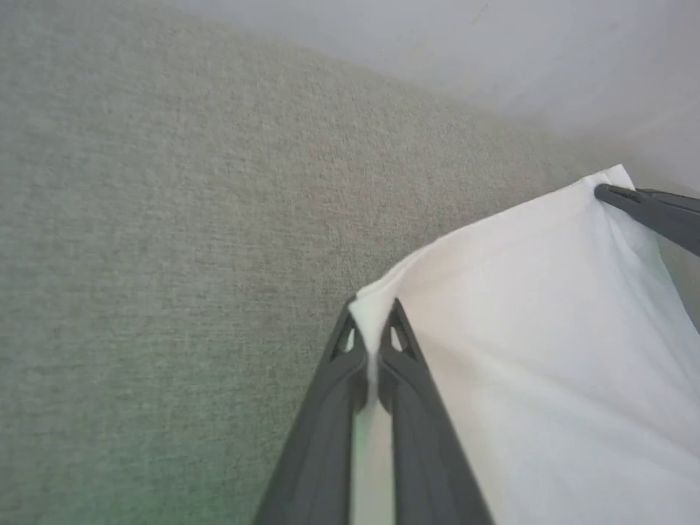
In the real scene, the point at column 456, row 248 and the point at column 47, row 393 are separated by 159mm, point to point.
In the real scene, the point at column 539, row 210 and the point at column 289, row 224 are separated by 158mm, point to point.
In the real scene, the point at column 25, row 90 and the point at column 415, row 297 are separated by 165mm, point to point.
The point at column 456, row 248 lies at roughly 174mm from the camera.
